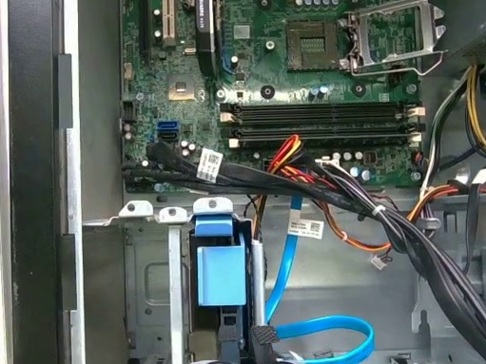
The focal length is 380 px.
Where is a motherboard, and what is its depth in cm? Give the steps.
Pixel: (234, 57)
Opposite edges: (122, 76), (417, 76)
Size in the image = 417 − 122 = 295 px
Physical size ≈ 24.1 cm
Distance from the camera = focal length × physical size ÷ size in the image = 380 × 24.1 ÷ 295 = 31.0 cm
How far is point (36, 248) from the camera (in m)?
0.15
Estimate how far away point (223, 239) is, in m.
0.17
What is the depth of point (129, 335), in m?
0.32
